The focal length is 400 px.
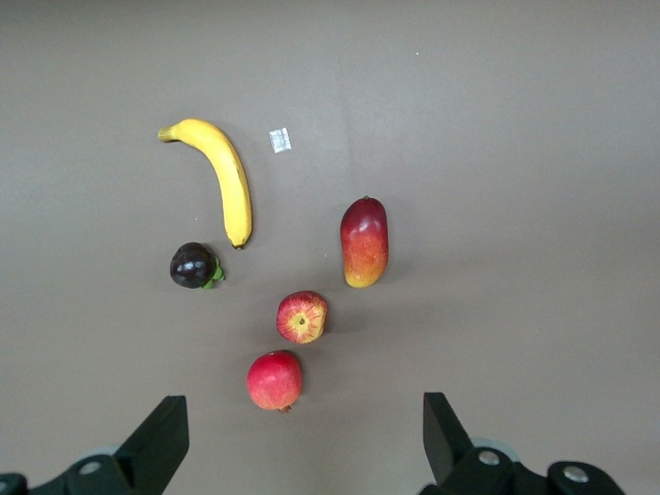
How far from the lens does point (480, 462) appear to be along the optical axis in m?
0.103

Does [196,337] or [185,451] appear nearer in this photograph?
[185,451]

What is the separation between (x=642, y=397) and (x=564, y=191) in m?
0.336

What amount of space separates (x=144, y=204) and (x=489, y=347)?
1.760ft

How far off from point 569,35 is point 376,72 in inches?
9.94

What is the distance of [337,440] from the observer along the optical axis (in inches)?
24.19

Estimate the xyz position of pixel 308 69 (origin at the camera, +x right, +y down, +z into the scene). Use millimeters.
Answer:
(-32, -242, 528)

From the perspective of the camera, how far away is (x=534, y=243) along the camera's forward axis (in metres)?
0.557

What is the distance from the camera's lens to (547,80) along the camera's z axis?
522 mm

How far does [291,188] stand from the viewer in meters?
0.554

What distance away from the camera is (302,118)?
0.538 m

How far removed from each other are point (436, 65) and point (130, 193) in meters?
0.454

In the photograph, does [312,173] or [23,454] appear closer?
[312,173]

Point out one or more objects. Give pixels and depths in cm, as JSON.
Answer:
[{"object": "fruits", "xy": [274, 381], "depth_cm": 54.1}, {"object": "small white scrap", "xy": [279, 139], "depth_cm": 54.3}, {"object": "apple", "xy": [301, 317], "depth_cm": 52.7}]

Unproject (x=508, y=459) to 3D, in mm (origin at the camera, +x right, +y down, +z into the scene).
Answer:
(46, 54, 103)

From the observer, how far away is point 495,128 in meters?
0.534

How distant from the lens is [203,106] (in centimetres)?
53.9

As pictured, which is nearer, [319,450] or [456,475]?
[456,475]
